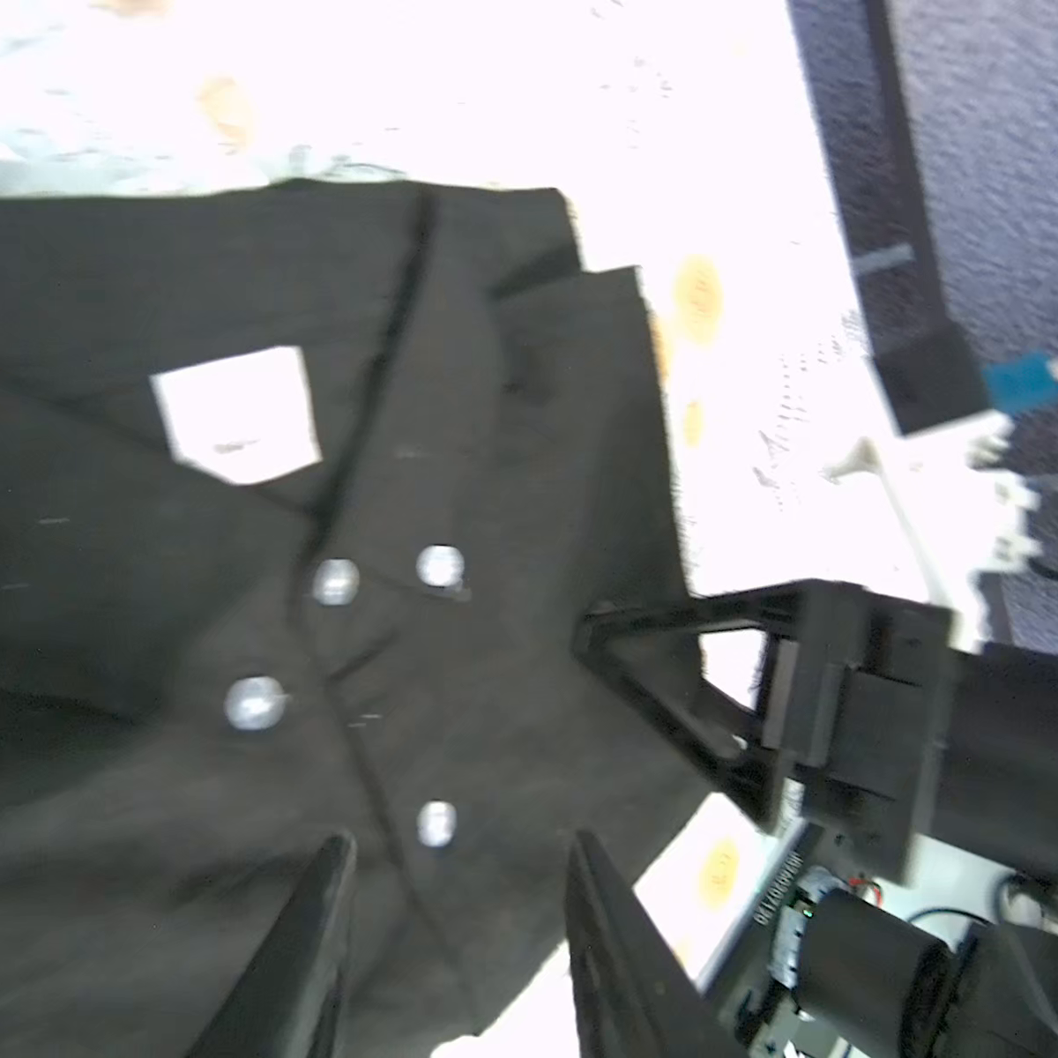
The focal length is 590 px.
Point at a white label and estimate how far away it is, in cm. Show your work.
Location: (234, 406)
Edge pixels: (168, 436), (311, 405)
Apparent size = sqrt((311 - 168)^2 + (436 - 405)^2) = 146 px
True size ≈ 3.5 cm
Distance = focal length * true size / apparent size = 590 * 3.5 / 146 = 14.1 cm
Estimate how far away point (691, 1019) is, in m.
0.06
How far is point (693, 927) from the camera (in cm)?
29.0
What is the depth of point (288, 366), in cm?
15.3
